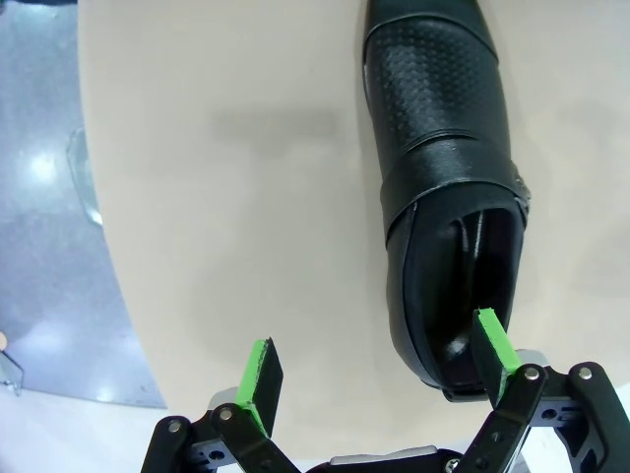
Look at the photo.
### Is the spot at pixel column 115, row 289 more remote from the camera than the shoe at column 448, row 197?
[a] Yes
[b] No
a

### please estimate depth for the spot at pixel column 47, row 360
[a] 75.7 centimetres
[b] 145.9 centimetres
b

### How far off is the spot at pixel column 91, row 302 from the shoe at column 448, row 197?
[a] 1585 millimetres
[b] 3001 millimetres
a

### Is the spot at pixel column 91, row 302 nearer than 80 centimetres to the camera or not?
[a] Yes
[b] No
b

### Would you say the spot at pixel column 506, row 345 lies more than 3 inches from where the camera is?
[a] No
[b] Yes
b

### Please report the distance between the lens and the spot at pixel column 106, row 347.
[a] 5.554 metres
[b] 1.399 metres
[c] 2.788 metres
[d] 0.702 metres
b

